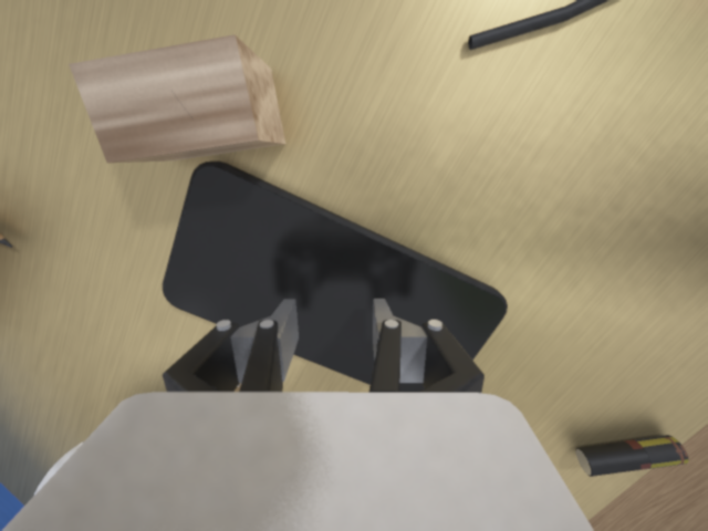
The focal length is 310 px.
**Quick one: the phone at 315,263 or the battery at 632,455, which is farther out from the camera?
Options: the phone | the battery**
the battery

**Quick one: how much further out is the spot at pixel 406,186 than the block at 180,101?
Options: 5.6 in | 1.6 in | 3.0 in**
1.6 in

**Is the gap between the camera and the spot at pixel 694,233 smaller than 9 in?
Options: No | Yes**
Yes

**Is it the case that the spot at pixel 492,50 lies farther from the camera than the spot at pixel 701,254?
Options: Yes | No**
No

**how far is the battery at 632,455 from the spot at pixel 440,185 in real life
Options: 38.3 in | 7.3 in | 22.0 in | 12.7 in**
7.3 in

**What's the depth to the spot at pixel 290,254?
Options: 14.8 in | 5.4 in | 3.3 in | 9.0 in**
5.4 in

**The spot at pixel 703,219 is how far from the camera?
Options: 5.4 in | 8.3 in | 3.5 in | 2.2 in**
5.4 in

